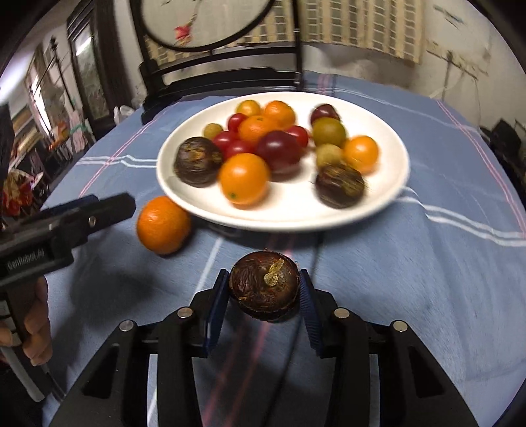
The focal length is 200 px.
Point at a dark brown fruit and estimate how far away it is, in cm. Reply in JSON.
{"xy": [265, 289], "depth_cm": 10.5}
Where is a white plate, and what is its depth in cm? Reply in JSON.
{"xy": [378, 203], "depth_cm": 11.4}
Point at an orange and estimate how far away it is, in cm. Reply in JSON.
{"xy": [163, 224], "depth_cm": 12.6}
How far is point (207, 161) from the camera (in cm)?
16.4
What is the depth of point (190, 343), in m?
0.06
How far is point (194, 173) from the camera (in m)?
0.16
